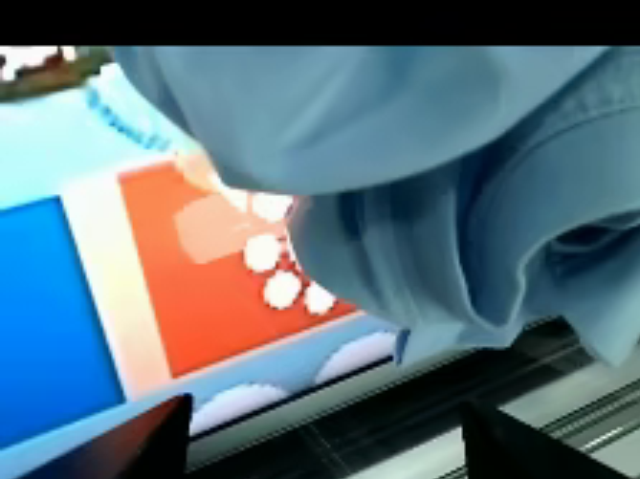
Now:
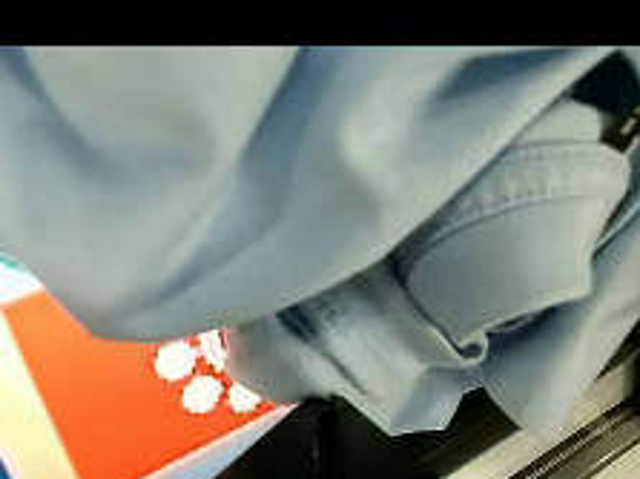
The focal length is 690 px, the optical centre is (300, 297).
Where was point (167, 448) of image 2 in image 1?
[246, 337]
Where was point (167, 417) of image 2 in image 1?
[249, 307]
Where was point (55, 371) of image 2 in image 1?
[157, 247]
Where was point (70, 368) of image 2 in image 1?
[169, 246]
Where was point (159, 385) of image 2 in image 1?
[245, 275]
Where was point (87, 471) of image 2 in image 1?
[173, 347]
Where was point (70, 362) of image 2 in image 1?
[170, 241]
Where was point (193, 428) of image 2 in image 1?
[271, 321]
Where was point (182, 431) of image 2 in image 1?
[260, 323]
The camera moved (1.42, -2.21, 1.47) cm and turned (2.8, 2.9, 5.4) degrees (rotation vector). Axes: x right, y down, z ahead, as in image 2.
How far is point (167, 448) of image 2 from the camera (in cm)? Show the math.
Match in image 1: (246, 337)
Lens distortion: small
Without the rotation = (246, 337) rotated by (-2.8, -2.9, -5.4) degrees = (216, 378)
Parallax in y = 378 - 448 = -70 px
Pixels from centre = 378 - 297 = 81 px
Depth = (focal length * move down - pixels from centre * move ahead) / parallax = (690 * (-2.21) - 81 * 1.47) / (-70) = (-1524.9 - 119.07) / (-70) = -1643.97 / (-70) = 23.5 cm
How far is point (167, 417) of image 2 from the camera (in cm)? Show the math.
Match in image 1: (249, 307)
Lens distortion: small
Without the rotation = (249, 307) rotated by (-2.8, -2.9, -5.4) degrees = (216, 347)
Parallax in y = 347 - 417 = -70 px
Pixels from centre = 347 - 297 = 50 px
Depth = (focal length * move down - pixels from centre * move ahead) / parallax = (690 * (-2.21) - 50 * 1.47) / (-70) = (-1524.9 - 73.5) / (-70) = -1598.4 / (-70) = 22.8 cm
